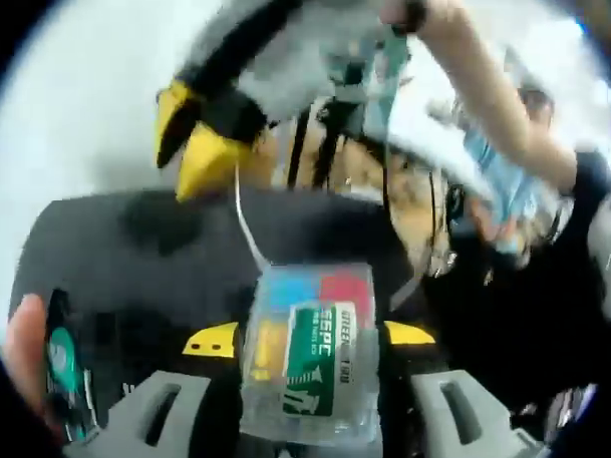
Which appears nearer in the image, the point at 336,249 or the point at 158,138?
the point at 158,138

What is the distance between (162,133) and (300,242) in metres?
0.175

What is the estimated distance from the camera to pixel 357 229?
0.257 metres

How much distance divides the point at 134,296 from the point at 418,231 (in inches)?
57.70

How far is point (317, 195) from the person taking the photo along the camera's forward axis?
286 mm

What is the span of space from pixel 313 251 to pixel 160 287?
163 millimetres

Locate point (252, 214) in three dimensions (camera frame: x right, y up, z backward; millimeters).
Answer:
(-64, 17, -248)

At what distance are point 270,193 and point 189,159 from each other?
183 mm

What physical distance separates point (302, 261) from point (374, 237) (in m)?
0.098

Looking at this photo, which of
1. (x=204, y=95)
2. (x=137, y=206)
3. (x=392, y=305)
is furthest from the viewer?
(x=137, y=206)

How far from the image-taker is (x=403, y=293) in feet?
0.673

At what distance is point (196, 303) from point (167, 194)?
180mm

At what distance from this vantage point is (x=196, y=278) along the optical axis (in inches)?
6.94

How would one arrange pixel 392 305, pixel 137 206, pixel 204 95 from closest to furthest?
pixel 204 95 < pixel 392 305 < pixel 137 206

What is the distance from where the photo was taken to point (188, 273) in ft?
0.588

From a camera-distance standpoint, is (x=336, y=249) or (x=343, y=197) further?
(x=343, y=197)

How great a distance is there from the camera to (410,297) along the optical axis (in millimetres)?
203

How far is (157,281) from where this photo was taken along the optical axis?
16.1cm

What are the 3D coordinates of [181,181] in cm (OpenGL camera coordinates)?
(-6.8, 2.6, -9.9)

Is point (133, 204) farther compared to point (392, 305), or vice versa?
point (133, 204)

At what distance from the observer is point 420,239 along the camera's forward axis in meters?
1.236

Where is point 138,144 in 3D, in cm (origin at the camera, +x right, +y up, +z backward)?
(-64.4, 32.8, -58.3)

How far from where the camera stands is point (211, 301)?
15.9 centimetres
